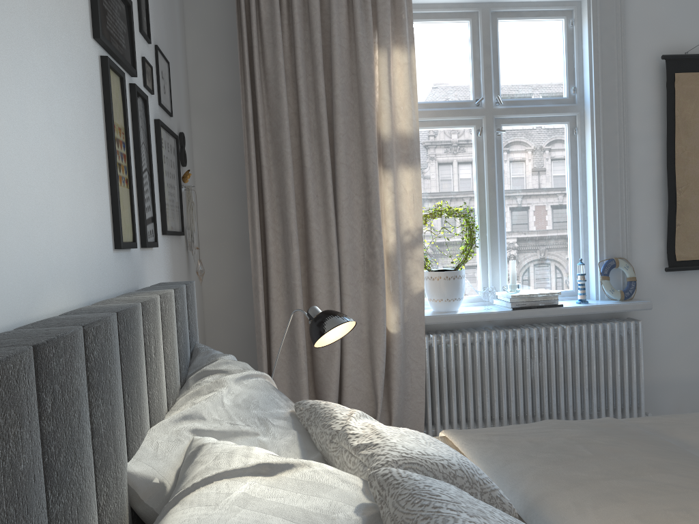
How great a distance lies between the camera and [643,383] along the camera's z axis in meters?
3.13

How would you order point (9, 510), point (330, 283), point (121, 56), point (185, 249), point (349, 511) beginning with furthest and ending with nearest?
1. point (330, 283)
2. point (185, 249)
3. point (121, 56)
4. point (349, 511)
5. point (9, 510)

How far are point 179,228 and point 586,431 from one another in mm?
1692

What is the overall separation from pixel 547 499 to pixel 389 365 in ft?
5.39

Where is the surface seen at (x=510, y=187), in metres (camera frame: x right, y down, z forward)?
(0.87, -0.46, 3.29)

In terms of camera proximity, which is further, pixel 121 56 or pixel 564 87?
pixel 564 87

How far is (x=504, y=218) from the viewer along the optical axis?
10.7 ft

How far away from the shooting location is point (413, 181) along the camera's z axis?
9.47 ft

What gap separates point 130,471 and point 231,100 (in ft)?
7.57

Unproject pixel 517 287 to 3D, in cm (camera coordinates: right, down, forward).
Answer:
(86, 7, 310)

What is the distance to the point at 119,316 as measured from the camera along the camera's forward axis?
1.06 meters

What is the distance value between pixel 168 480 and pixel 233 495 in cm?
19

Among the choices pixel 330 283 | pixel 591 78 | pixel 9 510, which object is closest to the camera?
pixel 9 510

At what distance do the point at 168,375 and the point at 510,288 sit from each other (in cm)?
211

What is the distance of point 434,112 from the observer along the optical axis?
318cm

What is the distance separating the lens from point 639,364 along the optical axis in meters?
3.13

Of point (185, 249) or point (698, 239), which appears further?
point (698, 239)

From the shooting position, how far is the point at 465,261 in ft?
10.4

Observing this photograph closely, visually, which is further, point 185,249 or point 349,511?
point 185,249

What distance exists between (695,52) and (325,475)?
321 cm

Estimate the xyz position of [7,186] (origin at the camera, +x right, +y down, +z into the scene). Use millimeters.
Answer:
(-573, -145, 1015)

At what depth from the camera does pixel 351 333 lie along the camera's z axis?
2840 millimetres

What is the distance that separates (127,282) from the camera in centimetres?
171
